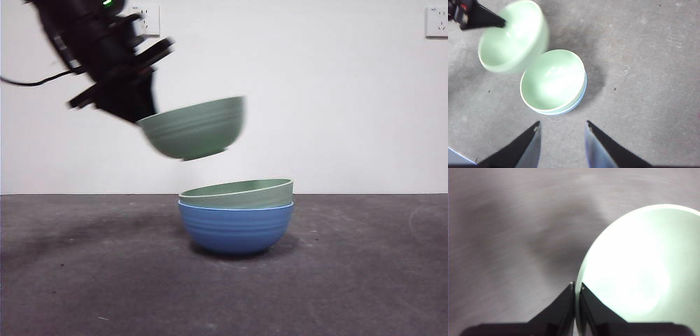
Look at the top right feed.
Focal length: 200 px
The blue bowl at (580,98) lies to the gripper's right.
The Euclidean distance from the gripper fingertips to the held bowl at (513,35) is 381 millimetres.
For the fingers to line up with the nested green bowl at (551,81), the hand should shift 25 millimetres to the left.
